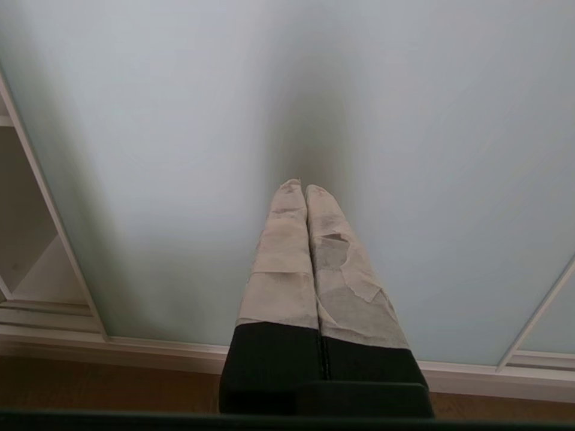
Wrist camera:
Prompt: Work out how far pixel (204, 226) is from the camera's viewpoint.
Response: Its depth is about 59.7 cm.

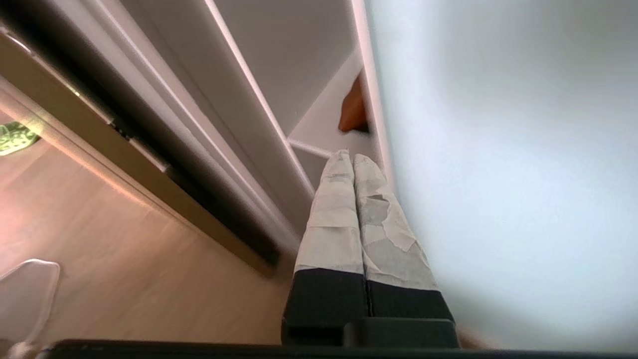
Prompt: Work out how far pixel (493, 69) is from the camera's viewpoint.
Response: Its depth is about 21.2 cm.

